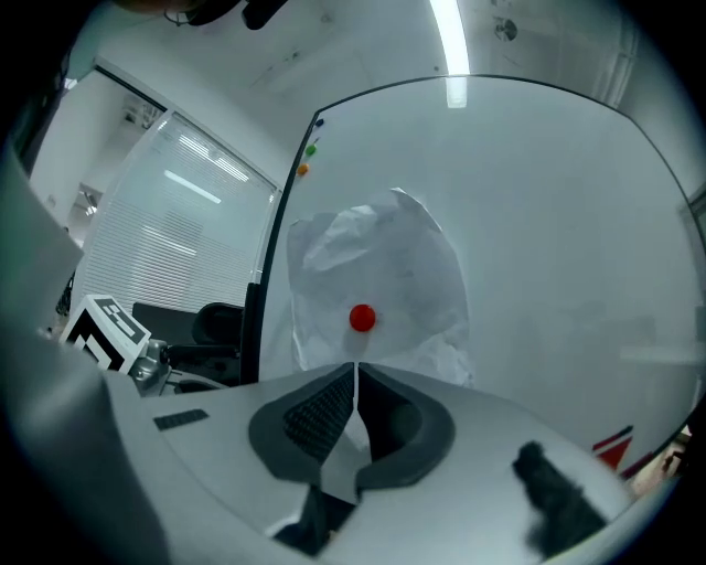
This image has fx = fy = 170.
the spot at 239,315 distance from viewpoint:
48 centimetres
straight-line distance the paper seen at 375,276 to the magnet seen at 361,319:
5 centimetres
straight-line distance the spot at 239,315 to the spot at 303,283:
42 centimetres
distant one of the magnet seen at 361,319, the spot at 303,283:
the spot at 303,283
